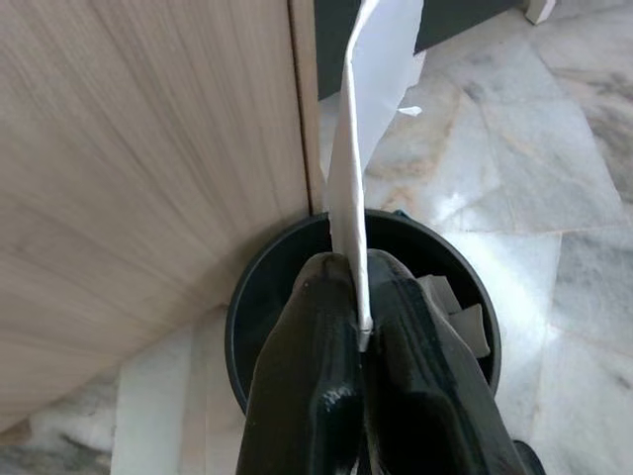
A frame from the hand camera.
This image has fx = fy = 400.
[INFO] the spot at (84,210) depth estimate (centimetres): 28.5
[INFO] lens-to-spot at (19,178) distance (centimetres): 23.5
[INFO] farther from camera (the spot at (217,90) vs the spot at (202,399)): spot at (202,399)
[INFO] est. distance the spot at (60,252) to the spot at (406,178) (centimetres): 64.6
